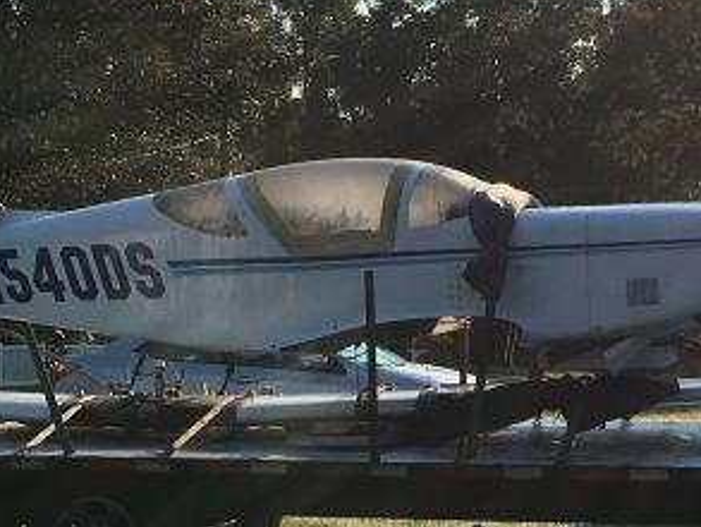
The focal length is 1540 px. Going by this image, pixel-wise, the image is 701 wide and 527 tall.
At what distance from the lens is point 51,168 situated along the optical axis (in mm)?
31250

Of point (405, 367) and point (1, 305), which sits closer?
point (1, 305)

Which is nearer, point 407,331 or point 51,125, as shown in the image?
point 407,331

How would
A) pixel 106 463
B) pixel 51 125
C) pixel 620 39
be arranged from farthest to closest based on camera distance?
1. pixel 620 39
2. pixel 51 125
3. pixel 106 463

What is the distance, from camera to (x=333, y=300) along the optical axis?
8.42 meters

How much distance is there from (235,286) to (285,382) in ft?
18.3

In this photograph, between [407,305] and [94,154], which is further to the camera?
[94,154]

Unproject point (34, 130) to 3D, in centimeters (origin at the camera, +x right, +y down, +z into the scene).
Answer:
(-645, -271, 3125)

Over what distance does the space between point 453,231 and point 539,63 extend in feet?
141

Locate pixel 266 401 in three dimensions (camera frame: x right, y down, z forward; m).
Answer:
(-0.48, 0.78, 8.70)

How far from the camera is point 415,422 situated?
26.5ft

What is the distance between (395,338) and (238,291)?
92 centimetres

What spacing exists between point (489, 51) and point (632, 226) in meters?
43.4

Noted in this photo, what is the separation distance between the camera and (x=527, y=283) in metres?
8.22

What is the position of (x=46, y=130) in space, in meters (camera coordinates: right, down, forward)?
(-6.22, -2.72, 31.30)

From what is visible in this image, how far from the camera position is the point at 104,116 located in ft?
104

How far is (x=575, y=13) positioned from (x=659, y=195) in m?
9.04

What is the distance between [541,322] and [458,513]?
1.19 meters

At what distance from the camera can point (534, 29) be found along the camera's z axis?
1997 inches

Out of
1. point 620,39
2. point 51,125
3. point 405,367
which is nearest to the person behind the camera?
point 405,367

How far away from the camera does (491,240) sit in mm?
8136

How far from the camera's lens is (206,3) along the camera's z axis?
108 feet

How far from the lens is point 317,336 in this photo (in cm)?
843
